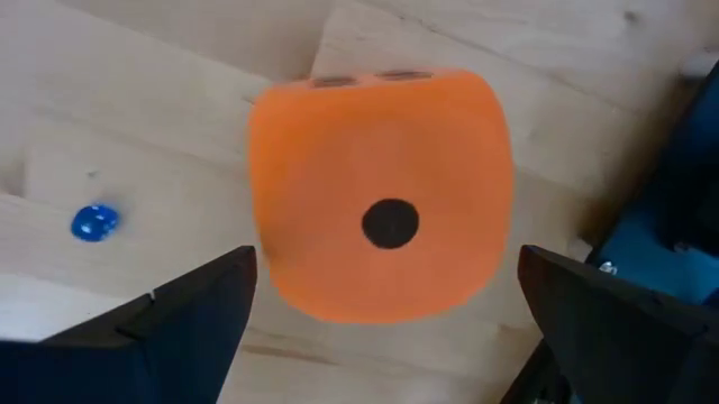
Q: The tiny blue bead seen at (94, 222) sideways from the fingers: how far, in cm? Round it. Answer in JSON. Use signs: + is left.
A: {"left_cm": 14}
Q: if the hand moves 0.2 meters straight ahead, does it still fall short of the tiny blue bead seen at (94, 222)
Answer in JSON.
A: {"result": false}
